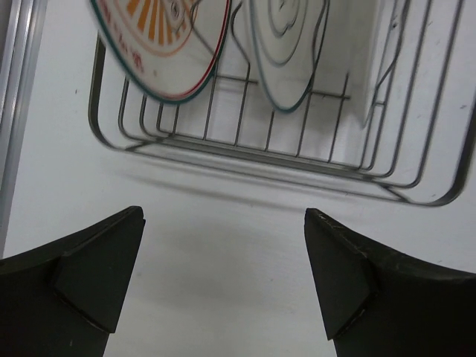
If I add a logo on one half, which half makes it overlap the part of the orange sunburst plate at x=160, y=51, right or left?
left
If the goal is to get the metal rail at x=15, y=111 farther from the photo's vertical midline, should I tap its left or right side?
right
